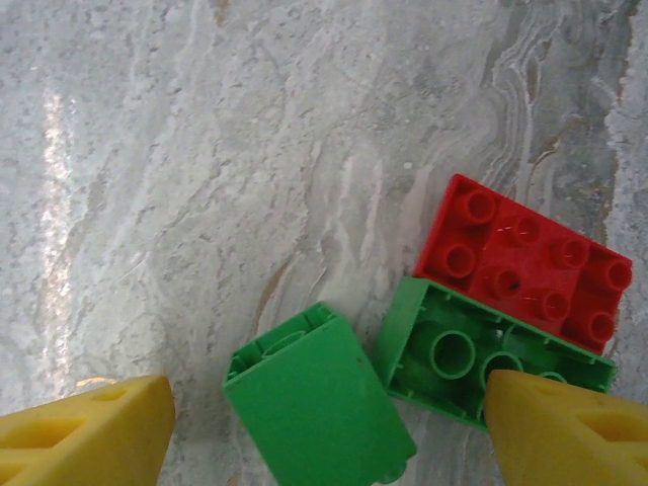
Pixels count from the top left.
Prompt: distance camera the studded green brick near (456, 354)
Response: Estimated at 10.9 centimeters.

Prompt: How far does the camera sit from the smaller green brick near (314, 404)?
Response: Maybe 9.2 centimeters.

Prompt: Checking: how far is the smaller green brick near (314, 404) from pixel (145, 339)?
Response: The distance is about 5.5 centimeters.

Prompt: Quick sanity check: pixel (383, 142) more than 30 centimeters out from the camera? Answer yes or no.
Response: no

